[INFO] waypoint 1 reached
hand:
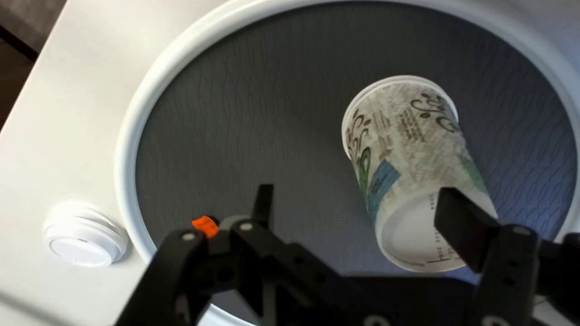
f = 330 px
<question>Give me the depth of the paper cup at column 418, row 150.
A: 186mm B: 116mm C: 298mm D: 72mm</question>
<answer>A: 186mm</answer>
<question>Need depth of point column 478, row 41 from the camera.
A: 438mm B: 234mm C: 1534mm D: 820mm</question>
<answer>B: 234mm</answer>
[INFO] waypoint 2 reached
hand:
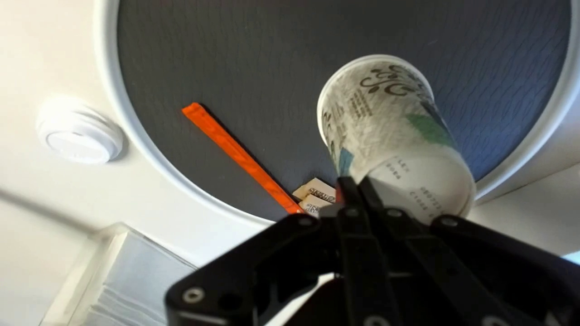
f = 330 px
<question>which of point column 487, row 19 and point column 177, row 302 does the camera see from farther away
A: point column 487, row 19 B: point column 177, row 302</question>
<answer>A: point column 487, row 19</answer>
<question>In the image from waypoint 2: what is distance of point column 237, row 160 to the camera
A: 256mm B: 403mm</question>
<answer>B: 403mm</answer>
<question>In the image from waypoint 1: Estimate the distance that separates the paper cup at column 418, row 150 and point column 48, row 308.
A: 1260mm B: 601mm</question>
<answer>B: 601mm</answer>
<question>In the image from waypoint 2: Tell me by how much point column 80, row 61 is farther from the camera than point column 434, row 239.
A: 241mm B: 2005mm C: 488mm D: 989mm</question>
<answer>A: 241mm</answer>
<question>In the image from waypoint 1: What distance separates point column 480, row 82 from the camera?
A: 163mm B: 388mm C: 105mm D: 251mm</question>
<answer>D: 251mm</answer>
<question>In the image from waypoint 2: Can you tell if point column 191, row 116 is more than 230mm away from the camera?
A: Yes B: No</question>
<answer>A: Yes</answer>
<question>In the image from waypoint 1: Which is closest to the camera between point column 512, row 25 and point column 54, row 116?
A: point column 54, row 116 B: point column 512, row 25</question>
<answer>B: point column 512, row 25</answer>
